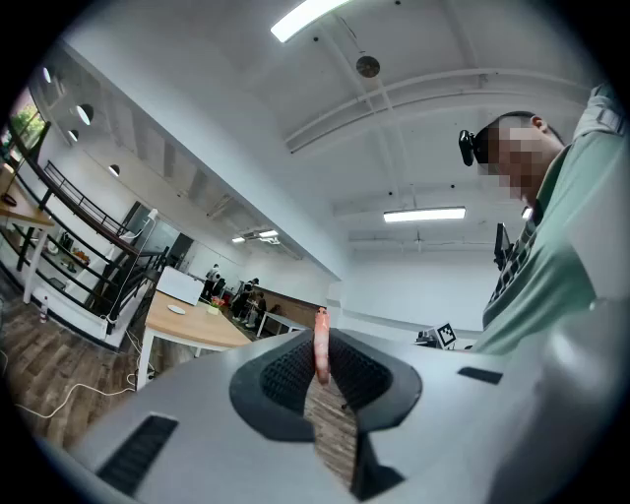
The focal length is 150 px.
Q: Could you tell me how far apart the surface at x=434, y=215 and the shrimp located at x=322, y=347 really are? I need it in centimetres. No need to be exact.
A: 239 cm
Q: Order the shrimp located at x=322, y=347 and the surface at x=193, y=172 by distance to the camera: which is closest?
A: the shrimp located at x=322, y=347
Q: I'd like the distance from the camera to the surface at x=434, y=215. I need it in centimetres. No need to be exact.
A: Maybe 172 cm.
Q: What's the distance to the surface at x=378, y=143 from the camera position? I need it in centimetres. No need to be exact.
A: Estimated at 177 cm.
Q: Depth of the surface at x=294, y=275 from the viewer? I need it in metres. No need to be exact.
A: That's 4.96 m.
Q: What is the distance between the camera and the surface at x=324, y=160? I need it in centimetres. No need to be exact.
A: About 232 cm from the camera.
